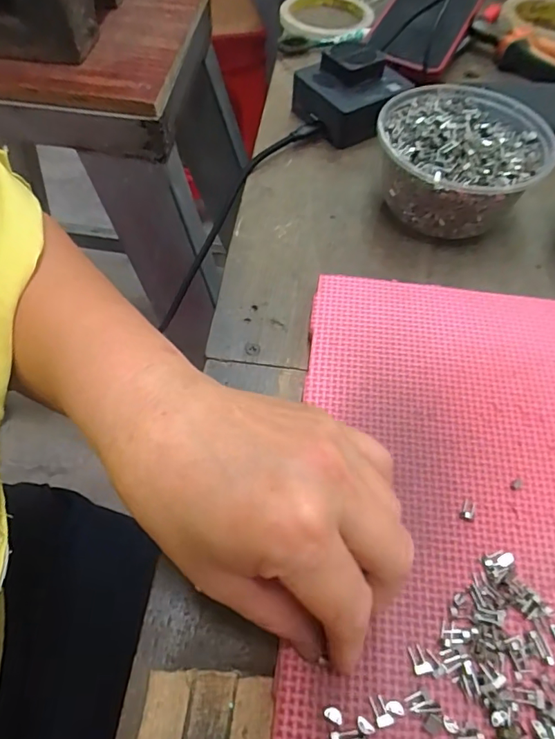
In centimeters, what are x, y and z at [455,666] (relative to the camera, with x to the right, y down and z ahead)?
(7.2, 12.0, 19.8)

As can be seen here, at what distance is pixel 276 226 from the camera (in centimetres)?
35.8

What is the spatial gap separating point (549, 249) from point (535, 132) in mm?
79

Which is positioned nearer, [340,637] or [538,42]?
[340,637]

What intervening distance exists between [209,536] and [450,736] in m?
0.126

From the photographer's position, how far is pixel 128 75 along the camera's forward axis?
0.522m

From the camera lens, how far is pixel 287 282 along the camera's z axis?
328 mm

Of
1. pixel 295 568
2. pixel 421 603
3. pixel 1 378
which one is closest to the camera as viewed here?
pixel 295 568

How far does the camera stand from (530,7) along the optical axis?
532 millimetres

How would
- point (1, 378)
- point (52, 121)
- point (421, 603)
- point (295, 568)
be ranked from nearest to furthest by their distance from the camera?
point (295, 568) < point (421, 603) < point (1, 378) < point (52, 121)

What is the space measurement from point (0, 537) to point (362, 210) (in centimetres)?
30.6

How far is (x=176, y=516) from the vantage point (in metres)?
0.164

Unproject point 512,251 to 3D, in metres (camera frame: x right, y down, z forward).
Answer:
(0.167, -0.083, 0.351)

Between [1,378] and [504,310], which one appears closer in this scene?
[1,378]

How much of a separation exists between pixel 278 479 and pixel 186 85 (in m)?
0.754

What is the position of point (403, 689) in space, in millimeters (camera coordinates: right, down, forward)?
(50, 127, 195)

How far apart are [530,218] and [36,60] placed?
50.5 cm

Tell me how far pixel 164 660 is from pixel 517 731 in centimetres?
14.3

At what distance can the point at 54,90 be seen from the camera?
507 mm

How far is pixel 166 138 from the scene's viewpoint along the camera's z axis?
544 mm

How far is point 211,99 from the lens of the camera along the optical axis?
76.4 centimetres

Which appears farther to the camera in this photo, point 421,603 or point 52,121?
point 52,121

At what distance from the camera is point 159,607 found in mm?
222
